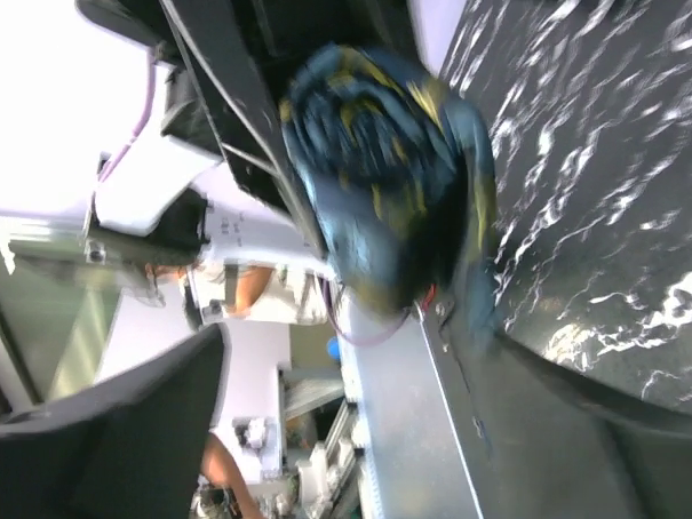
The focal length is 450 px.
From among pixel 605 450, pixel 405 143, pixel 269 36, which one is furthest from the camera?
pixel 269 36

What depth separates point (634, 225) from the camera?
13.66 inches

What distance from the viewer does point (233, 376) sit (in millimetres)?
2462

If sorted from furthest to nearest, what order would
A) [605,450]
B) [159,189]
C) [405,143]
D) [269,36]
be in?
[159,189]
[269,36]
[405,143]
[605,450]

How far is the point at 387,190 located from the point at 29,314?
3.575 metres

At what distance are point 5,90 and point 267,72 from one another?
76.4 cm

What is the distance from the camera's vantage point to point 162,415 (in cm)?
10.3

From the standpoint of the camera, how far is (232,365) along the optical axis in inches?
97.93

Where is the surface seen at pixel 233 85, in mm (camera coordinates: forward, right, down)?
(158, -39, -61)

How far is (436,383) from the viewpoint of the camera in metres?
0.645

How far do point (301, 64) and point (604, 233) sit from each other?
1.043ft

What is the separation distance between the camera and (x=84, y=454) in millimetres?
73

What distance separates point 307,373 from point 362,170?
8.295 feet

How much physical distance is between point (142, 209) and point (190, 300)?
0.516 meters

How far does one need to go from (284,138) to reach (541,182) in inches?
15.04

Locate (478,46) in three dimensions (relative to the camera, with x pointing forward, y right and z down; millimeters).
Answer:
(609, 181, -291)

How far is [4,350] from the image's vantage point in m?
3.161

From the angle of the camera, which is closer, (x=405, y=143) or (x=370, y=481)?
(x=405, y=143)

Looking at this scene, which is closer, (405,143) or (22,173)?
(405,143)

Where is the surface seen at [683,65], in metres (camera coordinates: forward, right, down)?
(0.319, 0.245, -0.141)

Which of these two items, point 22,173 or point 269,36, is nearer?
point 269,36

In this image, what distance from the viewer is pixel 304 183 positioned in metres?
0.148

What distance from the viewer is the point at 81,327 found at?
3.085 metres
